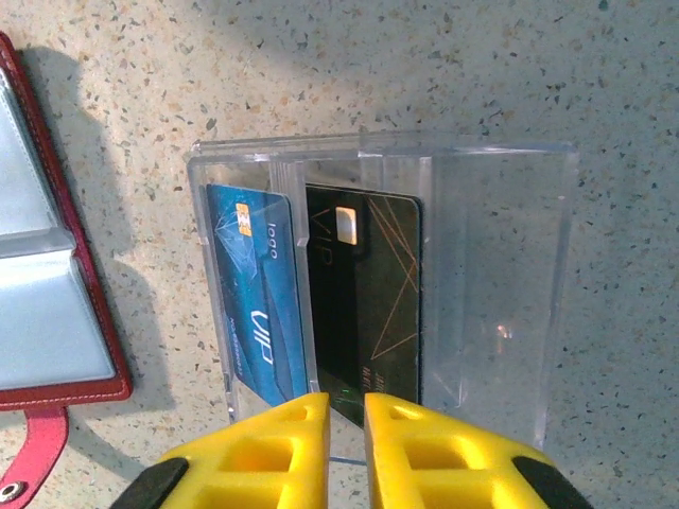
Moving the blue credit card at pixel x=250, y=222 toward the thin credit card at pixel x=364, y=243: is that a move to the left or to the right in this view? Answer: right
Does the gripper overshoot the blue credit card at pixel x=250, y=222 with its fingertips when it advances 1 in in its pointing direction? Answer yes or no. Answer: no
